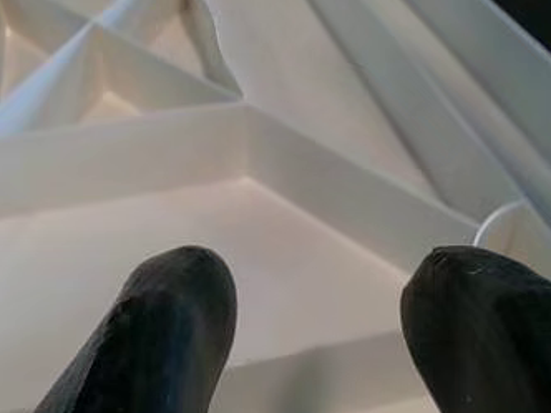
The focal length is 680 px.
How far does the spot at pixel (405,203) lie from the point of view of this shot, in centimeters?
21.4
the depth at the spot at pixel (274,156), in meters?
0.250
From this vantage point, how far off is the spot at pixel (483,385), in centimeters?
7.6
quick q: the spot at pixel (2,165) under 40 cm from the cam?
Yes
